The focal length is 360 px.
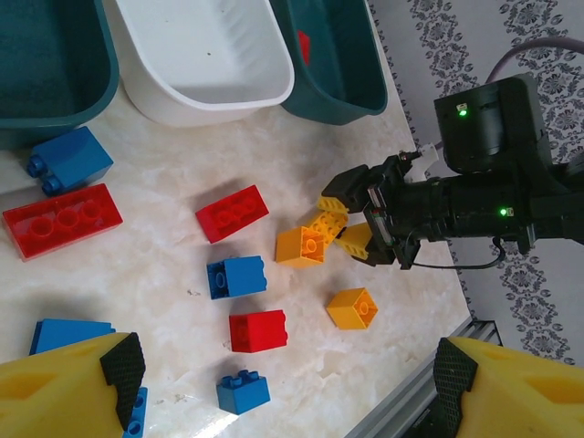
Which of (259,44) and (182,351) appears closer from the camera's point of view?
(182,351)

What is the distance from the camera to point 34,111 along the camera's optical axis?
255mm

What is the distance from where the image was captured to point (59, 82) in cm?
27.1

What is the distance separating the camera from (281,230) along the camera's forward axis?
38.8cm

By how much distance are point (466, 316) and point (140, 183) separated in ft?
1.873

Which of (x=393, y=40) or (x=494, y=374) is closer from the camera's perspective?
(x=494, y=374)

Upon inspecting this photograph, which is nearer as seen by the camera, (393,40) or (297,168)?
(297,168)

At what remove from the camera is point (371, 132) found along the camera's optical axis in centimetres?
55.7

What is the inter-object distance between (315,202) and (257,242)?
0.345 feet

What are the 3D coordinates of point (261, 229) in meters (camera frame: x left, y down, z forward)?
(0.025, 0.008, 0.371)

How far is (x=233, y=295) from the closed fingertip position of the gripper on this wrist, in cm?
20.7

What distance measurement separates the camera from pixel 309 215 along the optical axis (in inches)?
16.64

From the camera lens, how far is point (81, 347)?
0.081 metres

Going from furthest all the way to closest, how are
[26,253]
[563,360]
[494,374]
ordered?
[563,360]
[26,253]
[494,374]

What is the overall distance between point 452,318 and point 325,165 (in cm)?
33.9

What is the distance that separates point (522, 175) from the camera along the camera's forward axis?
0.269 m

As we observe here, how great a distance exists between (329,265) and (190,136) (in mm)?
211

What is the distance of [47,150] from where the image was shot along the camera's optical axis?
23.2 centimetres

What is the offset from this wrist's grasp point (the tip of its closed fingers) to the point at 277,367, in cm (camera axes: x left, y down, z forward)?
(0.9, 10.5, 24.9)

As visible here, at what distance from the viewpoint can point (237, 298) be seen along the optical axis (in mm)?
333

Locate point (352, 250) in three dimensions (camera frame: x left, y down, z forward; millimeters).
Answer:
(-75, 32, 403)

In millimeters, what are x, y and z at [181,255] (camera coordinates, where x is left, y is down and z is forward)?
(90, 28, 308)

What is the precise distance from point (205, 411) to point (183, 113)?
0.789 feet

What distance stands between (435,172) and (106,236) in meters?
0.626

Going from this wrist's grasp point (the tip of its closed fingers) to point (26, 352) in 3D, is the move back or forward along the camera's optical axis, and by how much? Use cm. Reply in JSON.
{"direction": "forward", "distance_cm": 13.1}

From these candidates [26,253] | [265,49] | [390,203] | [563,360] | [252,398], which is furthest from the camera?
[563,360]

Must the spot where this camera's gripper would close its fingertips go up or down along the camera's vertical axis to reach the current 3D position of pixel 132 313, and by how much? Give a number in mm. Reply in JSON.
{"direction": "down", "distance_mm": 35}
